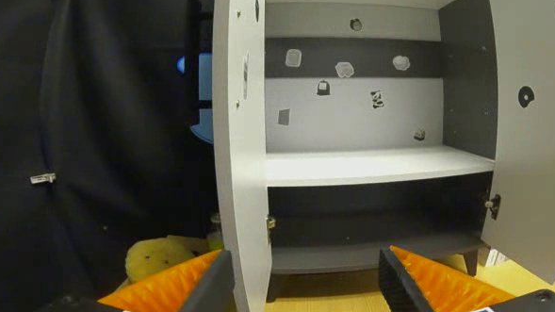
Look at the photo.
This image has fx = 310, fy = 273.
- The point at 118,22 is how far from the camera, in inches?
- 31.5 inches or so.
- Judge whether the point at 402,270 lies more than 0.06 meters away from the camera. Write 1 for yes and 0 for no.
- 1
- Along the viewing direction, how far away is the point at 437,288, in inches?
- It's roughly 4.1 inches from the lens.
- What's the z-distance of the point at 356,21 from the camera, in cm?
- Its depth is about 70.9 centimeters.
